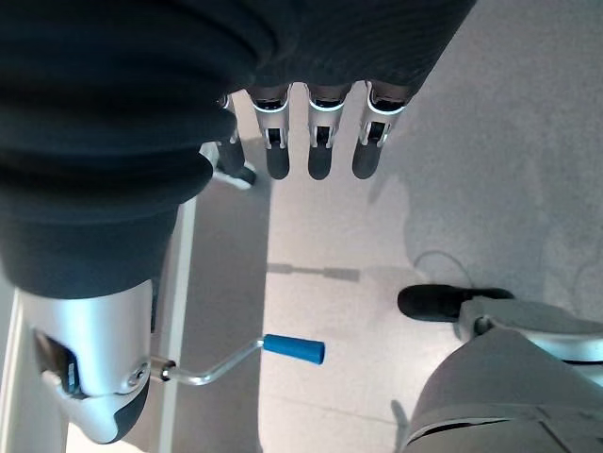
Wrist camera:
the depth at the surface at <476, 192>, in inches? approx. 22.3 in
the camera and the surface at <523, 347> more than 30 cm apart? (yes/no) no
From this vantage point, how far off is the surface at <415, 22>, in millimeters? approx. 66 mm
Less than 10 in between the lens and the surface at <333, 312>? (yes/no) no
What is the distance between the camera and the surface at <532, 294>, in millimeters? approx. 520 mm
